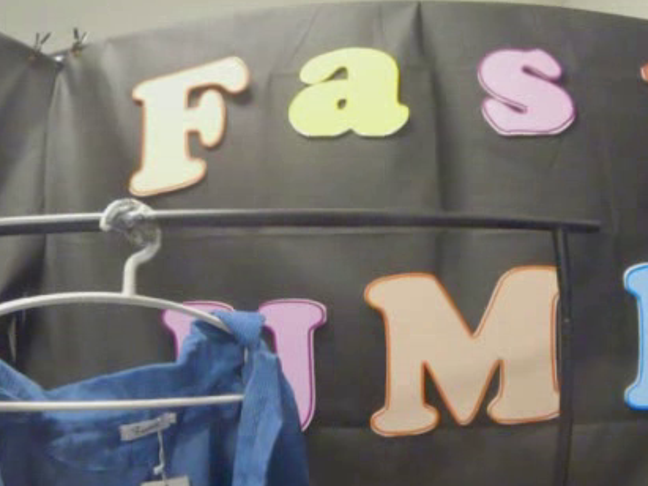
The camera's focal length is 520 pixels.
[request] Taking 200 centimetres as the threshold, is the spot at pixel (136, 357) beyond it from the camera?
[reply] no
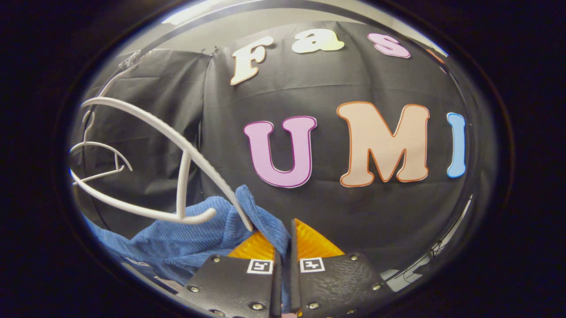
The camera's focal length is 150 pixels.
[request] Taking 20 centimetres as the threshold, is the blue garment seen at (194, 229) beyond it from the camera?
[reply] no
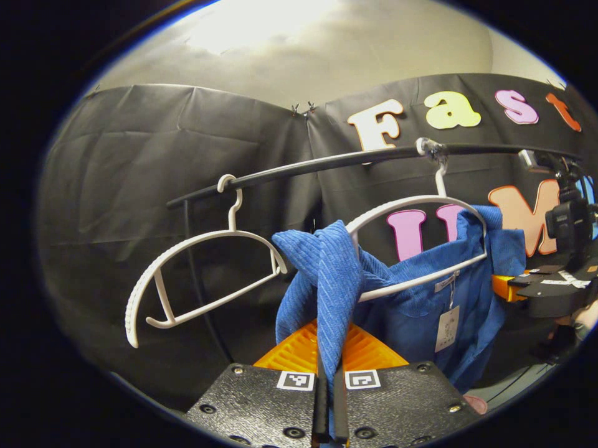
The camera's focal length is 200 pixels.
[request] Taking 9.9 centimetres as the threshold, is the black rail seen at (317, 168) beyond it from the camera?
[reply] yes
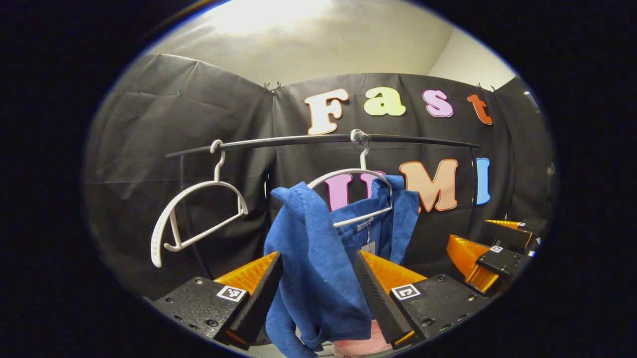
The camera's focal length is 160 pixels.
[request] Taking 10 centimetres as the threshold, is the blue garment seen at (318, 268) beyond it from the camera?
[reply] yes
